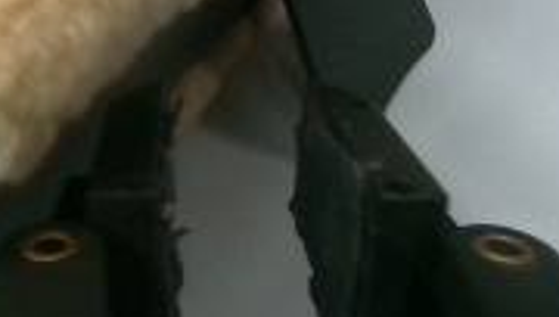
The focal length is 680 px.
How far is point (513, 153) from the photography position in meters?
0.18

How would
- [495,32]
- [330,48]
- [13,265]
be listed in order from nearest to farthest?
[13,265] → [330,48] → [495,32]

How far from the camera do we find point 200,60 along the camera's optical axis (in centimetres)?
17.6

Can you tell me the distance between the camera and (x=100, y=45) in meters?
0.08

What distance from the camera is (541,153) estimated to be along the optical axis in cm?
18.1

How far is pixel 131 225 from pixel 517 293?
0.04 m

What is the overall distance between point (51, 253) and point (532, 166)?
13.9 cm

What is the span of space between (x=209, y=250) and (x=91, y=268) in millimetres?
100

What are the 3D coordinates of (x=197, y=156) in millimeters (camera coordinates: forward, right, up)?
(178, -22, 0)

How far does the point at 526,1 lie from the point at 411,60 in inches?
1.61

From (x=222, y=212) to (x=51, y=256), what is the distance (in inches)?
4.03

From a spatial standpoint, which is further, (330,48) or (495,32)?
(495,32)

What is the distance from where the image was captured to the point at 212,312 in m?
0.16

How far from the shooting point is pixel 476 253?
75 millimetres

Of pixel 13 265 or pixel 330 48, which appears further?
pixel 330 48

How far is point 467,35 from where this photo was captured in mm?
196

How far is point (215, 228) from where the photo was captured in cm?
17.0

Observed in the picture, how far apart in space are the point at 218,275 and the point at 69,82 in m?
0.10

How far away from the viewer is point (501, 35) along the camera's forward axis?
197 mm

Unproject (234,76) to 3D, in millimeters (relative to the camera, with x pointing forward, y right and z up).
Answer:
(189, -13, 23)

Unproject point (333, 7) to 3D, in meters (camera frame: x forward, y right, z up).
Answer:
(0.154, 0.012, 0.034)

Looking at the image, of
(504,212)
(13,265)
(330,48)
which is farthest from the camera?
(504,212)

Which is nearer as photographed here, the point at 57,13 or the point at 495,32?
the point at 57,13
